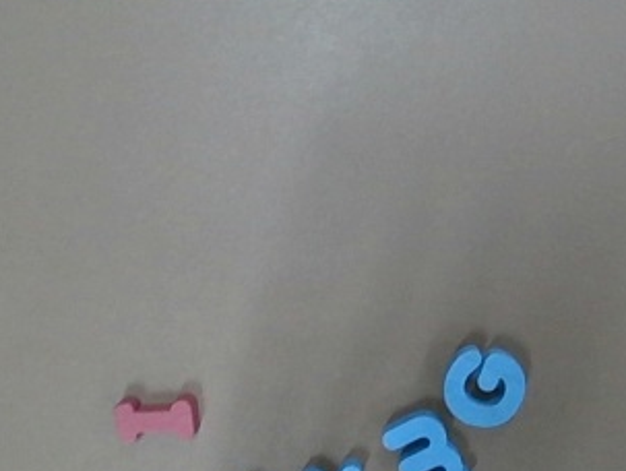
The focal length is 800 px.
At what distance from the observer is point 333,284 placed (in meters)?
0.315

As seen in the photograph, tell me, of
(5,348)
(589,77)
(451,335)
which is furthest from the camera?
(5,348)

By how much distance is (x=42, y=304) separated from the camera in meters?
0.331

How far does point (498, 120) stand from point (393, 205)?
5.1 cm

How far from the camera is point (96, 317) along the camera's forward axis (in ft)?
1.081

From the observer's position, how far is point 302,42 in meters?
0.300

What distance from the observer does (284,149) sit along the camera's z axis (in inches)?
12.14

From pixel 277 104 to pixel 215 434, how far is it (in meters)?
0.137

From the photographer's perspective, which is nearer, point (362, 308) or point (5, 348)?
point (362, 308)

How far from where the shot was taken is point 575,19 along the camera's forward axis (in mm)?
287

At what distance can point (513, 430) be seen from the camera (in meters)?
0.317

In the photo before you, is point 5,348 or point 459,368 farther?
point 5,348

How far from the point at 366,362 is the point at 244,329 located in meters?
0.050

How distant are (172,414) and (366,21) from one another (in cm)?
17.1

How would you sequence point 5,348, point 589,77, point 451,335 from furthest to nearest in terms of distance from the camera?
point 5,348
point 451,335
point 589,77

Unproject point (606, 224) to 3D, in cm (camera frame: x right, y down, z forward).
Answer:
(11.2, -0.4, 29.8)

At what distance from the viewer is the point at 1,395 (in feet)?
1.117

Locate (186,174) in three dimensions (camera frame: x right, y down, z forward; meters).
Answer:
(-0.048, -0.024, 0.315)

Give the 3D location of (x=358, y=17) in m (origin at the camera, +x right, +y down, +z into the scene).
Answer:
(0.017, -0.081, 0.296)

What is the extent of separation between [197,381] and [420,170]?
0.407 ft

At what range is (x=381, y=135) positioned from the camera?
30.3 centimetres

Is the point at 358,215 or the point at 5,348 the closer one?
the point at 358,215
